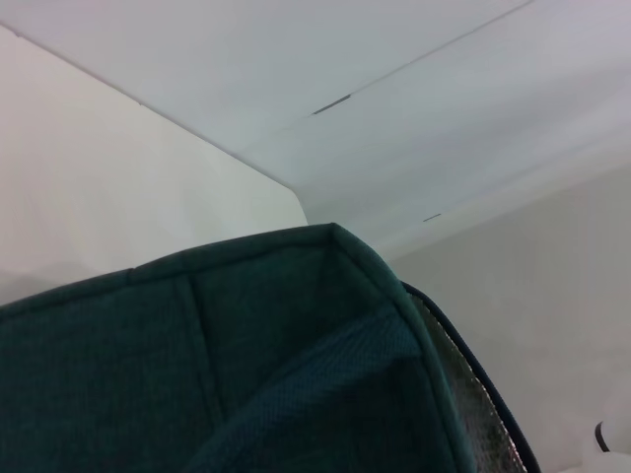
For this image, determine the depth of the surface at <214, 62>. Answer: 19.4 inches.
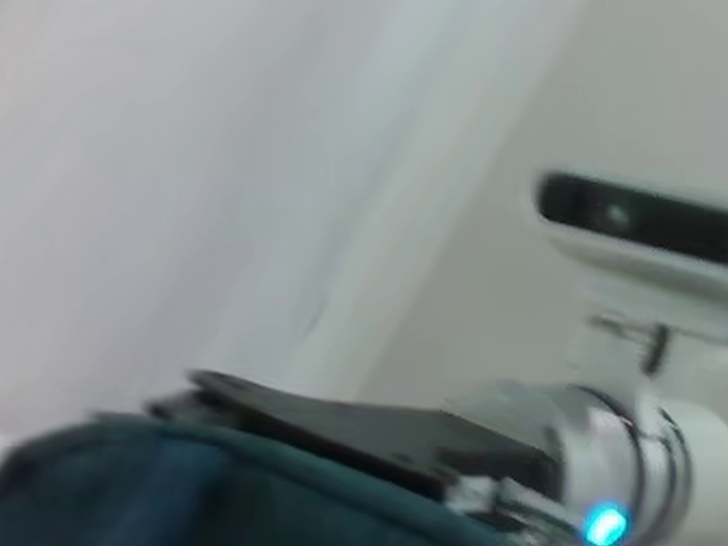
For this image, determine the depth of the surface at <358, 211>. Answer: 51.7 inches.
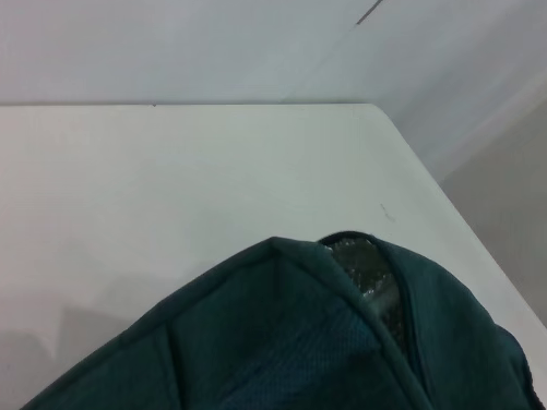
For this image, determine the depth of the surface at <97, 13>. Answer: 15.0 inches.
